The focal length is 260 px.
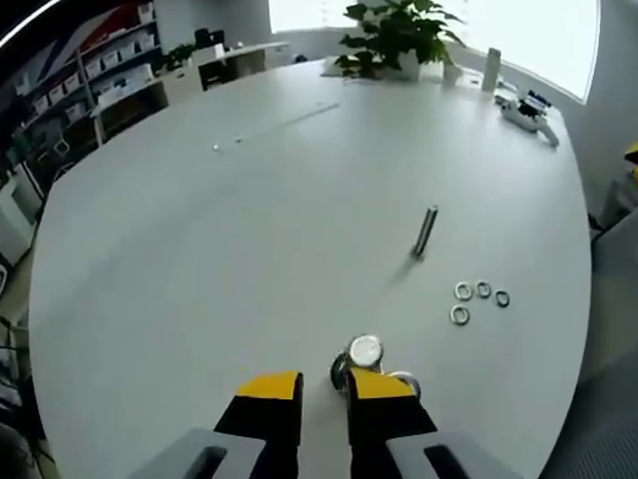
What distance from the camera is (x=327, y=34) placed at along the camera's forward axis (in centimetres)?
246.3

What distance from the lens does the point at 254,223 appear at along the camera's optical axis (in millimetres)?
283

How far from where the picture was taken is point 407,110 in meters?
0.52

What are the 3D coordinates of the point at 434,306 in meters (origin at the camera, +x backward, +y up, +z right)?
(-0.204, -0.057, 0.100)

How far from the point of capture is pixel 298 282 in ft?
0.75

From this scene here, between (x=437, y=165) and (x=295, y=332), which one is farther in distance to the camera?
(x=437, y=165)

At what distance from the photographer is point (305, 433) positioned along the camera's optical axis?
14.3cm

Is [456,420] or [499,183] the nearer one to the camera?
[456,420]

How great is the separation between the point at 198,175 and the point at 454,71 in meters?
0.97

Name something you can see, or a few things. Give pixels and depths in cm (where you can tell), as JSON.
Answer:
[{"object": "washer", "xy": [414, 382]}, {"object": "white table", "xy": [218, 240], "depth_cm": 26.8}]

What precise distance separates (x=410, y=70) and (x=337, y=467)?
0.99m

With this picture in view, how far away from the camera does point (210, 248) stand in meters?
0.26

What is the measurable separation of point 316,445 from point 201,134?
56.4 cm

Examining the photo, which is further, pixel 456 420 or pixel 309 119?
pixel 309 119

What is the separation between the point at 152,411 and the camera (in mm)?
146

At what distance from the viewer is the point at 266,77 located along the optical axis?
82.1 centimetres

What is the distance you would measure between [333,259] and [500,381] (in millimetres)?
192

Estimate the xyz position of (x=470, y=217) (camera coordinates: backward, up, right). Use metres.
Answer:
(-0.277, 0.029, 0.185)
